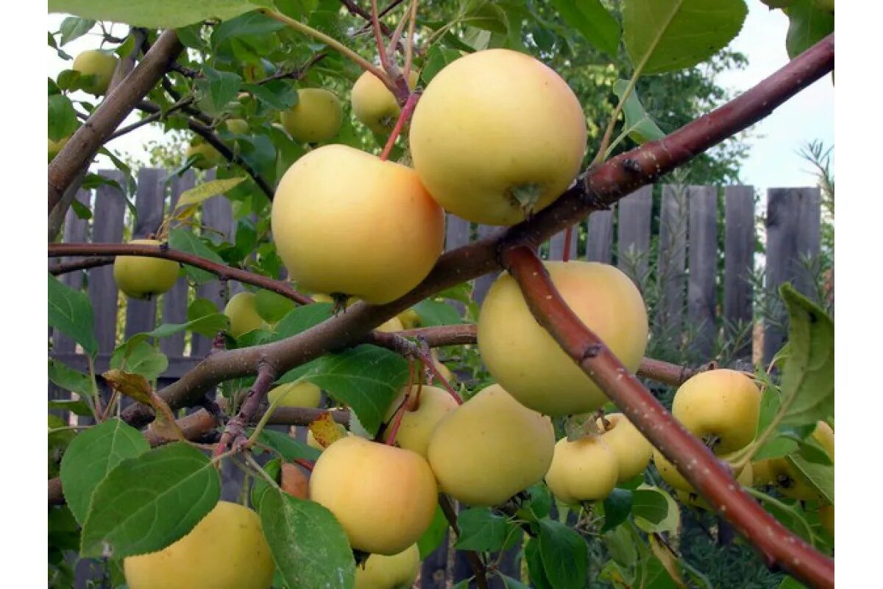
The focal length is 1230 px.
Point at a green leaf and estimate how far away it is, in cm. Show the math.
Position in the image: (807, 361)
Edges: (800, 294), (809, 423)
Size in the image = sqrt((809 - 800)^2 + (423 - 294)^2) = 129 px
True size ≈ 4.1 cm
Depth = focal length * true size / size in the image = 1230 * 4.1 / 129 = 39.1 cm
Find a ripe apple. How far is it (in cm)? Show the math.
Position in the image: (496, 137)
Edges: (424, 185), (570, 89)
Size in the image = sqrt((570 - 424)^2 + (185 - 89)^2) = 175 px
True size ≈ 5.6 cm
Depth = focal length * true size / size in the image = 1230 * 5.6 / 175 = 39.4 cm
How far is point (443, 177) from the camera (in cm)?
40.0
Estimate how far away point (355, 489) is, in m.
0.461
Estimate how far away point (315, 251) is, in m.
0.411
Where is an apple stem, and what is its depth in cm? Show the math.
Position in the image: (400, 124)
Edges: (381, 160), (416, 92)
Size in the image = sqrt((416 - 381)^2 + (160 - 92)^2) = 76 px
True size ≈ 2.8 cm
Depth = focal length * true size / size in the image = 1230 * 2.8 / 76 = 45.3 cm
